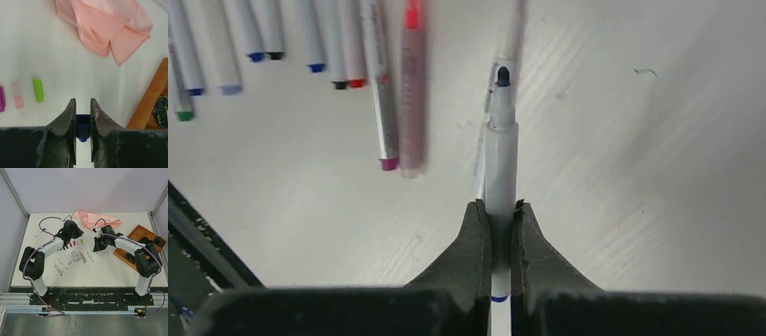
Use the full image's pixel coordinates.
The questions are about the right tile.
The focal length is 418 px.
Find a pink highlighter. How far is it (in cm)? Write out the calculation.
Pixel: (413, 85)
Opposite edges: (400, 74), (426, 75)
Apparent span = √((426 − 400)² + (75 − 74)²) = 26 px
True span ≈ 1.3 cm
Depth = focal length × true span / apparent span = 418 × 1.3 / 26 = 20.9 cm
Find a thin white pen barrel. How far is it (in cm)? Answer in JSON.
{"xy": [499, 144], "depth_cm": 11.3}
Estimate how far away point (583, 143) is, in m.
0.196
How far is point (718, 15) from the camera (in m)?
0.161
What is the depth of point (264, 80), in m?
0.271
